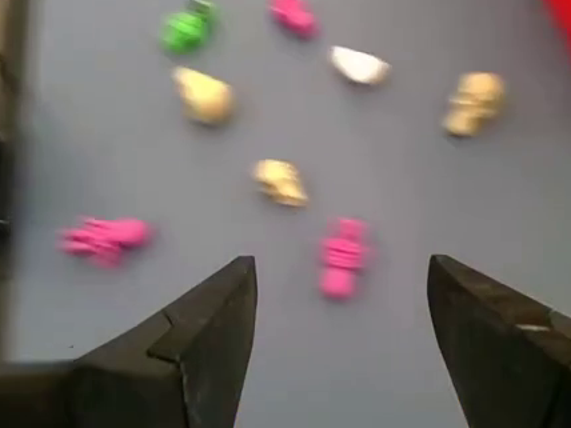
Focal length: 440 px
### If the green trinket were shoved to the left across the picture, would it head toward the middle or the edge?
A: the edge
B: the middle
A

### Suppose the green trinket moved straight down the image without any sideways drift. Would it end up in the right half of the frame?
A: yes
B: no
B

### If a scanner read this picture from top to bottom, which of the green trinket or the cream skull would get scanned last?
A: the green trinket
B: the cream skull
B

